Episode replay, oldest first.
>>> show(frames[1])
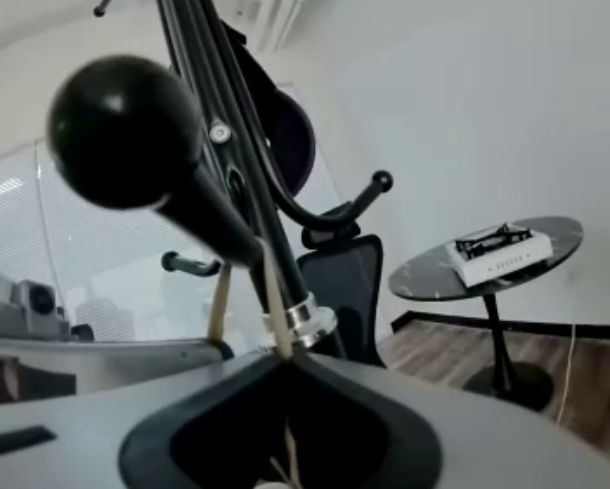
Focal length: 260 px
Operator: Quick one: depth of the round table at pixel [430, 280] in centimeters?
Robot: The depth is 94 cm.
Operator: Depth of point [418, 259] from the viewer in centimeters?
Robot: The camera is 129 cm from point [418, 259].
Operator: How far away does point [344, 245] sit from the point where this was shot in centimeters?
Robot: Depth: 112 cm.
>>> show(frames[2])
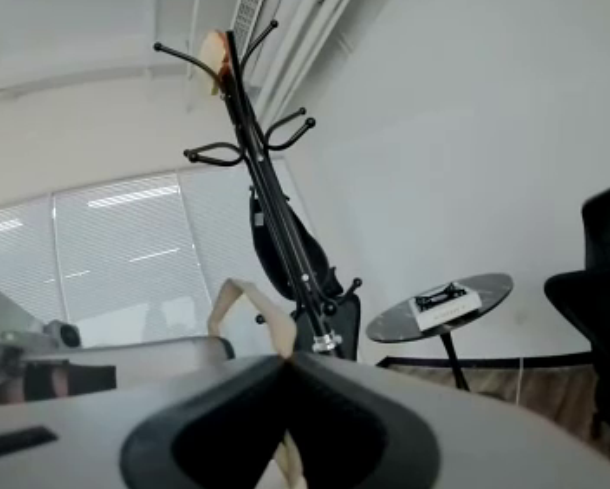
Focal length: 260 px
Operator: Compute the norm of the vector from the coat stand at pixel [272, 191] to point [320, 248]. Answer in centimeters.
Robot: Looks like 17 cm.
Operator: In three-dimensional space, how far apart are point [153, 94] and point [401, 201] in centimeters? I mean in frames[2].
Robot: Looks like 252 cm.
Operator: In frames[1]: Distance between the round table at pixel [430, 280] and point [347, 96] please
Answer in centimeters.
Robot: It comes to 174 cm.
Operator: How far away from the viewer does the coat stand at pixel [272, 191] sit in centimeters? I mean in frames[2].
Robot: Depth: 49 cm.
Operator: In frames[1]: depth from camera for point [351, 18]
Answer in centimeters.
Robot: Looks like 161 cm.
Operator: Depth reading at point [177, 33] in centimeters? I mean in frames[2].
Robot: It's 182 cm away.
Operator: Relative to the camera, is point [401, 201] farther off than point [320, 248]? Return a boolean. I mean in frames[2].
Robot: True
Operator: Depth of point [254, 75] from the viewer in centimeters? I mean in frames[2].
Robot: Its depth is about 200 cm.
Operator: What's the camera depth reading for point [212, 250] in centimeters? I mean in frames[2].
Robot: 201 cm, roughly.
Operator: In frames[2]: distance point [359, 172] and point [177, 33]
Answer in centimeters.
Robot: My estimate is 215 cm.
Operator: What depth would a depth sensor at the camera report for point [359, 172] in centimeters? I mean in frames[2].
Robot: I'd say 223 cm.
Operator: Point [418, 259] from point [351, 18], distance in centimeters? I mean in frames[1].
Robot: It's about 185 cm.
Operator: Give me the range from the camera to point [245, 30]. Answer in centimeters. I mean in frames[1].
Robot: Approximately 196 cm.
